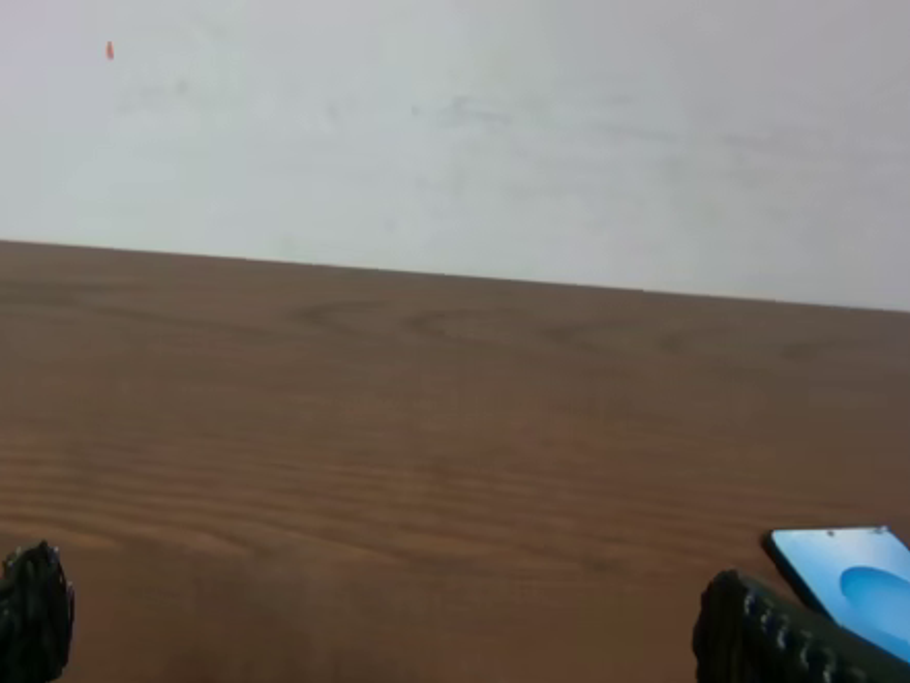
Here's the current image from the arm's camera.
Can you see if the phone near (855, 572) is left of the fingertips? no
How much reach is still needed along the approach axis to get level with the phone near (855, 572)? The phone near (855, 572): 18.1 centimetres.
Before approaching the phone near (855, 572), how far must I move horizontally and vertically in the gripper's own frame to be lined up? Go 23.3 centimetres right and 15.9 centimetres down.
